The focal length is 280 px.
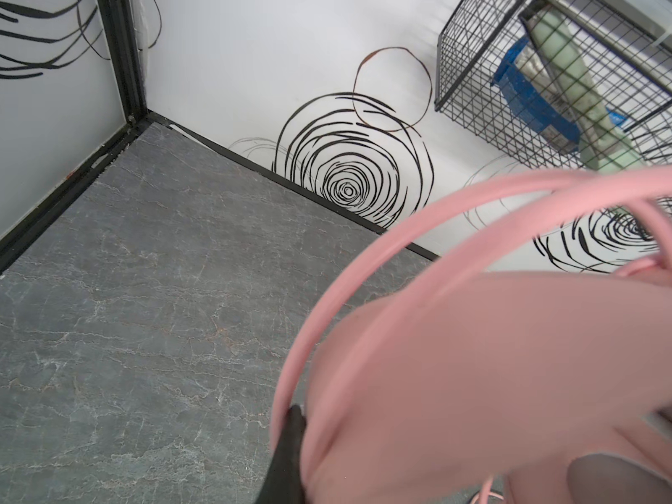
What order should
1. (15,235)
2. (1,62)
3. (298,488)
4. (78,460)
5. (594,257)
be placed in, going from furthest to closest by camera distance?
(594,257) > (15,235) > (1,62) > (78,460) > (298,488)

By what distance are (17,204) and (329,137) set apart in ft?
1.588

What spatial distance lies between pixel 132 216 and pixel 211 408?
0.932 ft

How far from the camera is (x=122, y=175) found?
41.9 centimetres

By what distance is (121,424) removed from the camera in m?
0.289

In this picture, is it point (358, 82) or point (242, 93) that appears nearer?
point (358, 82)

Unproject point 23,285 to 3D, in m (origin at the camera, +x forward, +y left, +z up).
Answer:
(0.306, 0.380, -0.038)

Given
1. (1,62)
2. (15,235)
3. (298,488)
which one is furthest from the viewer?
(15,235)

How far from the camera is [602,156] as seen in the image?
0.859 feet

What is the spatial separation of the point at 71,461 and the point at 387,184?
0.579 metres

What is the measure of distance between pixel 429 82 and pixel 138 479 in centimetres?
58.8

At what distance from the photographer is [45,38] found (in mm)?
323

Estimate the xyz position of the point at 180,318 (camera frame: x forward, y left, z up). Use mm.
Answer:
(363, 213, -85)

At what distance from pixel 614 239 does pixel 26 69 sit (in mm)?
926

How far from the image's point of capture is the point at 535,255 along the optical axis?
2.024 ft

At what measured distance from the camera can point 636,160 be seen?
26.0 centimetres

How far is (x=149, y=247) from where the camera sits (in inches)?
15.29

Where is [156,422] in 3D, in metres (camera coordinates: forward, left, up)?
(0.303, 0.208, -0.185)

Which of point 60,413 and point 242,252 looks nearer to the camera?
point 60,413

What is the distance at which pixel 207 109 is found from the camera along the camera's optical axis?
513 mm

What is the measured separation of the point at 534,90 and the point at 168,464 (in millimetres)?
527

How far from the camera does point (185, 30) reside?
0.426 meters

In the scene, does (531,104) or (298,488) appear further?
(531,104)
